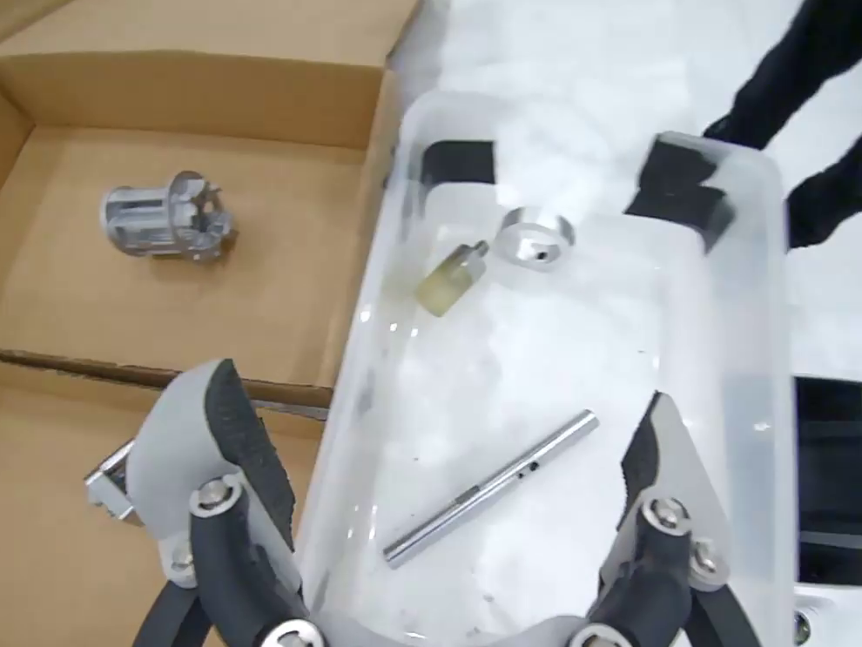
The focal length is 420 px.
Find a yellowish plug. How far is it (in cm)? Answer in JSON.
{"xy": [452, 278], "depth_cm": 27.2}
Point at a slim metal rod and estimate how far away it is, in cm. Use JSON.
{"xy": [496, 485], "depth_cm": 25.8}
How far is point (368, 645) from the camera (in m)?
0.061
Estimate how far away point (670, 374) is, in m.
0.282
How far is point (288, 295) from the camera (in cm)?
28.6
